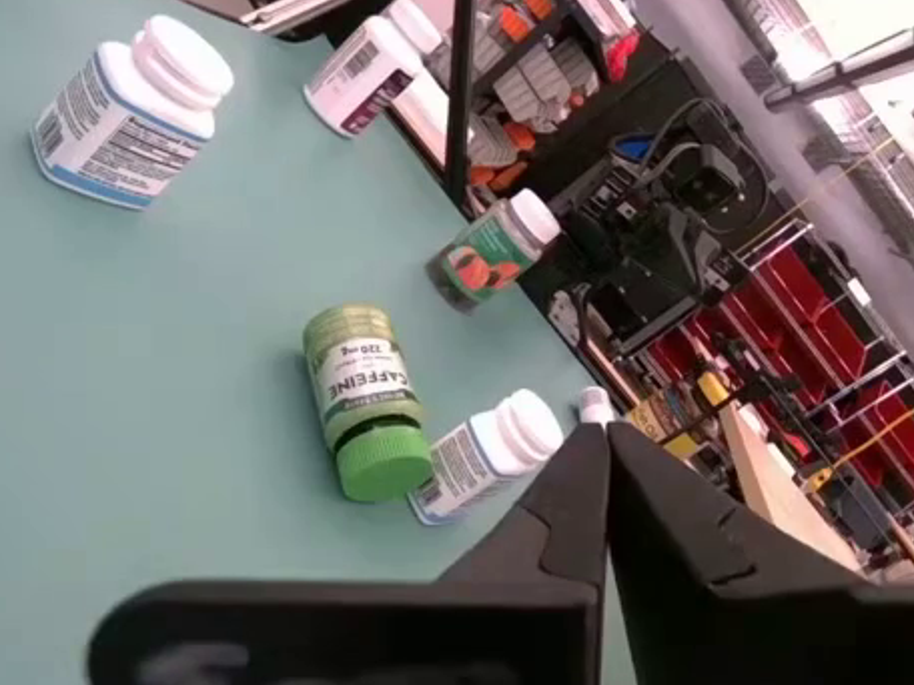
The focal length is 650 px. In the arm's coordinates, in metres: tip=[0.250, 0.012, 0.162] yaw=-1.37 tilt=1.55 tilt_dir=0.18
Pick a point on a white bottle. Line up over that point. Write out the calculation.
White bottle: at (123, 129)
Going straight down, the gripper lands: below the picture
Offset right in the picture ≈ -0.151 m
Offset up in the picture ≈ 0.197 m
Picture right, in the arm's axes = (cos(yaw), sin(yaw)) = (cos(-1.37), sin(-1.37)) = (0.199, -0.980)
Picture up, in the arm's axes = (-sin(yaw), cos(yaw)) = (0.980, 0.199)
Move = offset right × picture right + offset up × picture up = -0.151 × (0.199, -0.980) + 0.197 × (0.980, 0.199) = (0.163, 0.187) m
Target = tip + move = (0.250, 0.012) + (0.163, 0.187) = (0.413, 0.199) m
Length of the move = √(0.163² + 0.187²) = 0.248 m
Lined up before the move (within 0.02 m)? 0.248 ≥ 0.02, so no
